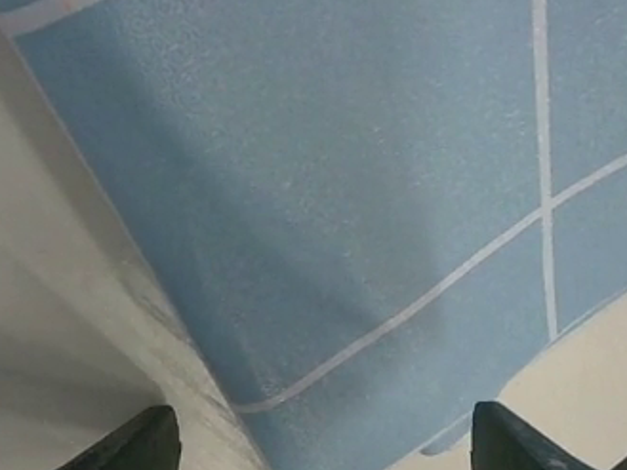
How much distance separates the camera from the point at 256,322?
0.142 metres

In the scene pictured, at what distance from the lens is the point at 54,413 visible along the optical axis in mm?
132

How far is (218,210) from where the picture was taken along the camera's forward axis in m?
0.125

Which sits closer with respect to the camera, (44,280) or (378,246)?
(44,280)

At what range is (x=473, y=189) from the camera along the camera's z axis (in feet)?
0.497

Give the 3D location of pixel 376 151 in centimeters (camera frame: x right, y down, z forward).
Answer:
(1.1, -1.5, 13.4)

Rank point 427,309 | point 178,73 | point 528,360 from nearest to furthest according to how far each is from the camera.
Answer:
1. point 178,73
2. point 427,309
3. point 528,360

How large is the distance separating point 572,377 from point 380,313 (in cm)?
8.9

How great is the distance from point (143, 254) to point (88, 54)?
33 millimetres

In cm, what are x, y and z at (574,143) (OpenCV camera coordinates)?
(5.5, -1.9, 15.8)

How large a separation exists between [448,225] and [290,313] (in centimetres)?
3.7

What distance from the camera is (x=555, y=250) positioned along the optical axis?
6.92 inches

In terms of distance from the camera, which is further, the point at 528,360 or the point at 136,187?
the point at 528,360

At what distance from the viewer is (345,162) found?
13.2 centimetres

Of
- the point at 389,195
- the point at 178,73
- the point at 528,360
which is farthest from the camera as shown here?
the point at 528,360

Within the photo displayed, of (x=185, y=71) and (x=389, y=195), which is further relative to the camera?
(x=389, y=195)

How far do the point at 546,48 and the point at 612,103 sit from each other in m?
0.027

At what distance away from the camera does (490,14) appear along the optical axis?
0.427 feet

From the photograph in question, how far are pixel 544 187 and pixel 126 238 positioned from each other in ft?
0.296

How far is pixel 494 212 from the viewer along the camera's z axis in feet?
0.519

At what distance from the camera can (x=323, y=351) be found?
156mm

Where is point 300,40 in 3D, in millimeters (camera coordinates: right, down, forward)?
(-2, -29, 116)

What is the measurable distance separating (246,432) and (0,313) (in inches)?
2.45
